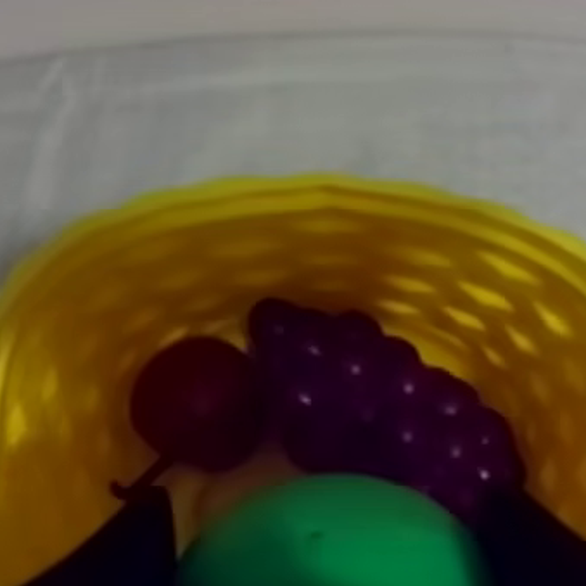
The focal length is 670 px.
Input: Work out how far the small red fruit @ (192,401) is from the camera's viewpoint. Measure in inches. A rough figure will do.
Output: 9 in
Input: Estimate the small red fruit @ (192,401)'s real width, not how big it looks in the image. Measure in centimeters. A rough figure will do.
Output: 5 cm
